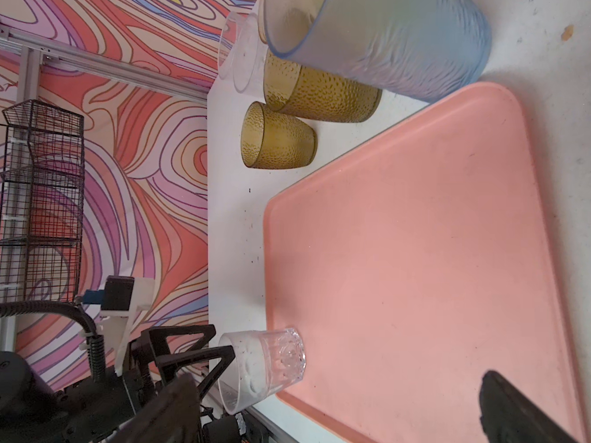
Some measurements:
Of the two sideways gaps around the salmon-pink tray at column 411, row 281, is the gap to the left border the larger one?

yes

In a 180-degree rotated copy of this photo, is the gripper to the right of the dimpled olive-brown tumbler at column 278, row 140?

no

